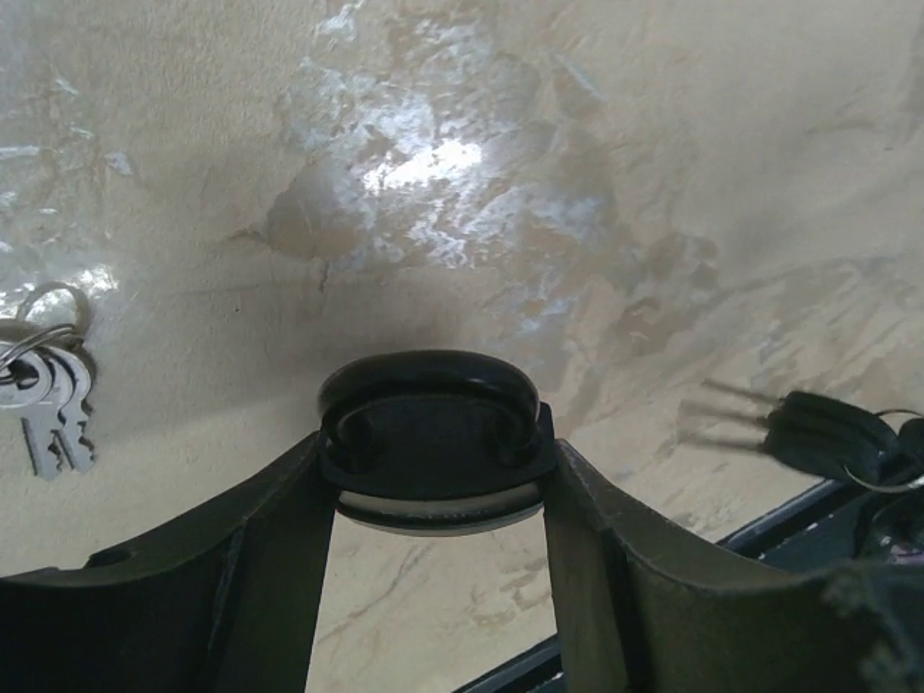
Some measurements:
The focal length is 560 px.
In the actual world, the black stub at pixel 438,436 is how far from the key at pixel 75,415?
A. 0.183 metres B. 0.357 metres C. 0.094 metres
C

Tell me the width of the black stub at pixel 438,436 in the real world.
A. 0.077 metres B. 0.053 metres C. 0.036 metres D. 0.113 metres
B

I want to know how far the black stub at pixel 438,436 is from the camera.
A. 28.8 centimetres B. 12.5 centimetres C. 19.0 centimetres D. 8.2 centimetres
B

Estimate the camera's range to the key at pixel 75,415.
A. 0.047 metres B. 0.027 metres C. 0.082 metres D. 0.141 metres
D

